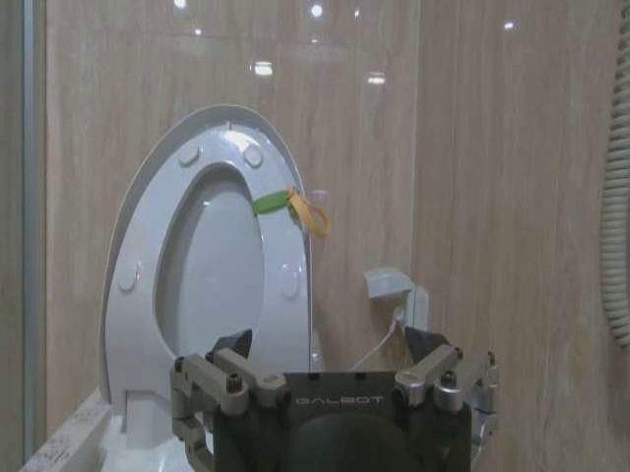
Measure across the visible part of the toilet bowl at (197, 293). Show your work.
Real size ≈ 38.5 cm
Endpoints: (106, 272), (310, 321)
Size in the image = √((310 - 106)² + (321 - 272)²) = 210 px
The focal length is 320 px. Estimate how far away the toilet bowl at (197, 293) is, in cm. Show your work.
Depth = focal length · real size / size in the image = 320 · 38.5 / 210 = 58.7 cm
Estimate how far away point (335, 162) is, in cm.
90.8
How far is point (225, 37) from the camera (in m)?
0.895
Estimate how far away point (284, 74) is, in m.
0.907
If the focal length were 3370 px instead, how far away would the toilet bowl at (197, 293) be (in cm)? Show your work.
Depth = focal length · real size / size in the image = 3370 · 38.5 / 210 = 617.8 cm
